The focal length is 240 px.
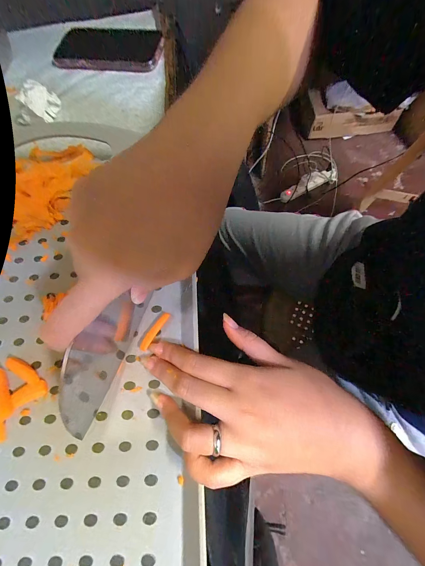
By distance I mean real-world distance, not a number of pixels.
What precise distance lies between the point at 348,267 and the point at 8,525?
18.74 inches

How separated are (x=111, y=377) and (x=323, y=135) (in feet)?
4.83

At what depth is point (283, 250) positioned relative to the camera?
495mm

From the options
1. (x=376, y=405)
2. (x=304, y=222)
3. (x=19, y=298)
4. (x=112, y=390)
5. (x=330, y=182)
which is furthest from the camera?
(x=330, y=182)

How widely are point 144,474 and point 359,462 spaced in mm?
146

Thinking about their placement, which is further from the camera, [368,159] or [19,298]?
[368,159]

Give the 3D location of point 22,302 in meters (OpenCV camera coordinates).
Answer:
(-0.181, 0.019, 0.228)

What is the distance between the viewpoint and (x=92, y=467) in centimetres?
17.7

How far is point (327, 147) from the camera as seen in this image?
122.8 cm

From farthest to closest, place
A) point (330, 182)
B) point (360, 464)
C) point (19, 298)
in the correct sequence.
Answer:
point (330, 182) > point (19, 298) > point (360, 464)

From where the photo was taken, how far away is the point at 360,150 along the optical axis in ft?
3.90

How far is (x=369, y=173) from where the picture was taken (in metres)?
1.12

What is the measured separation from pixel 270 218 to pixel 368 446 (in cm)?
43.4

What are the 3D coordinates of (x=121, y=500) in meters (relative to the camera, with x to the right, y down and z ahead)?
(-0.064, 0.153, 0.168)

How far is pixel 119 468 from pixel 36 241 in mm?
228

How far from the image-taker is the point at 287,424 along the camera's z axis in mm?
154

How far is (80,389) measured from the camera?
0.642 ft

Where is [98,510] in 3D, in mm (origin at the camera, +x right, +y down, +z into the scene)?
(-80, 159, 167)

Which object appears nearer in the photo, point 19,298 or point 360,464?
point 360,464

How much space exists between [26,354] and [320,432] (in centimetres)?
24.1

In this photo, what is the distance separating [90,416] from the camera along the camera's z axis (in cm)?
18.9

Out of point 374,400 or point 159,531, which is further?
point 374,400

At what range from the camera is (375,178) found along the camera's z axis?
112.5 centimetres
